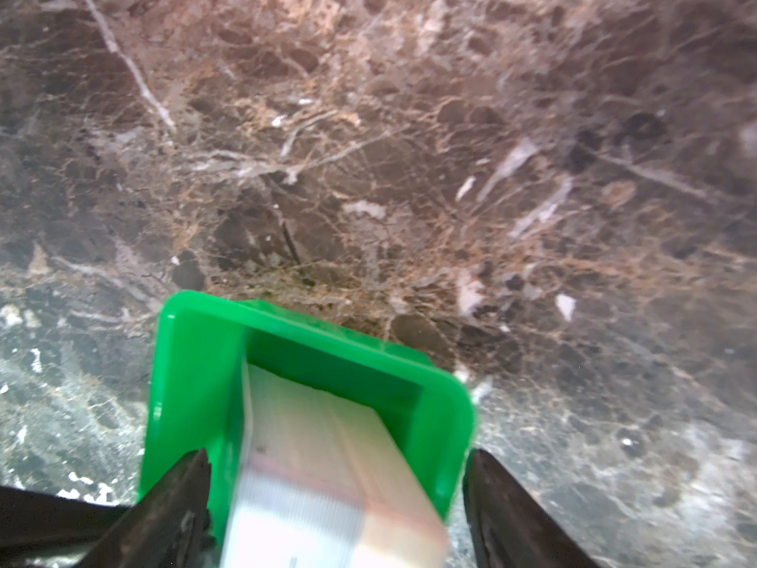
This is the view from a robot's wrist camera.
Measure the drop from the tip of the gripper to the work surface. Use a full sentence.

The tool tip's height over the work surface is 4.3cm.

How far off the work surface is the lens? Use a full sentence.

The camera is 12.8cm above the work surface.

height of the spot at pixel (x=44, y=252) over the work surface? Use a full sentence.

The spot at pixel (x=44, y=252) is 0.0cm above the work surface.

